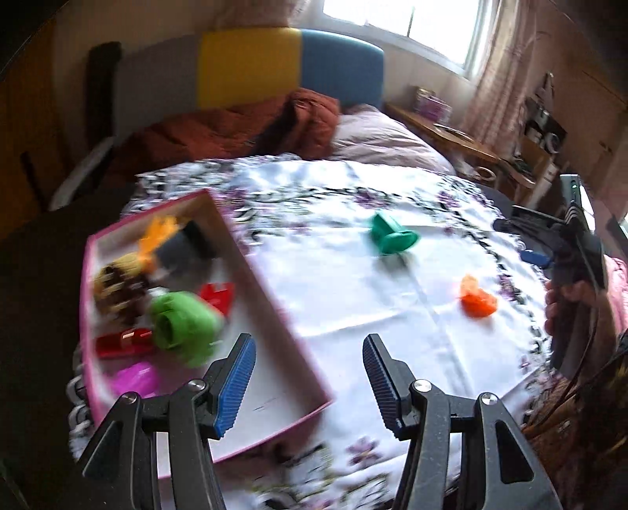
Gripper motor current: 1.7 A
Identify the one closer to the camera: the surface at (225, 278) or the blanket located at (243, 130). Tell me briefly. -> The surface at (225, 278) is closest.
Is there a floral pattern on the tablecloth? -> Yes, there is.
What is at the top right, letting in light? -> A window.
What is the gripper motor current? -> The gripper motor current is 1.7 A.
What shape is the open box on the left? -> The open box is rectangular.
